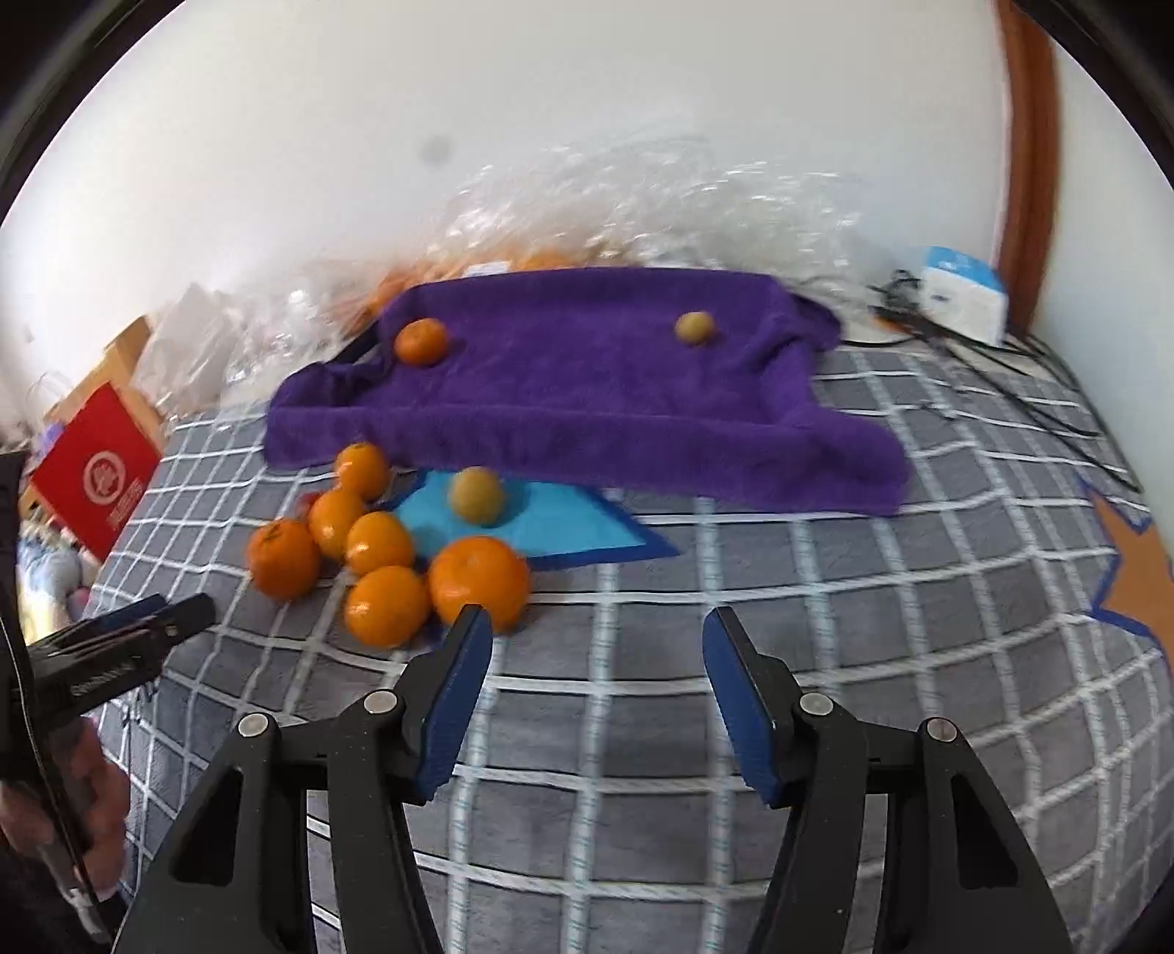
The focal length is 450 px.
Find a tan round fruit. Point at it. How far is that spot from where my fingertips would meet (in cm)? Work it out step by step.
Where the fingertips would meet: at (599, 624), depth ≈ 12.9 cm
Tan round fruit: at (475, 492), depth ≈ 20.1 cm
Forward = object depth - fingertip depth = 20.1 - 12.9 = 7.2 cm
Right of the fingertips ≈ -5.6 cm
Down from the fingertips ≈ -4.0 cm
Straight-line distance = sqrt(forward^2 + right^2 + down^2) = sqrt(7.2^2 + (-5.6)^2 + (-4.0)^2) = 10.0 cm
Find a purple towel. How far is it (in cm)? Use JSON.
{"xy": [564, 379], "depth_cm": 28.1}
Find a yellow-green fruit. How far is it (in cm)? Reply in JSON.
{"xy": [695, 326], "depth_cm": 28.3}
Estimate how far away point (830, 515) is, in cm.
19.0
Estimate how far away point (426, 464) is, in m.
0.24
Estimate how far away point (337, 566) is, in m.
0.20
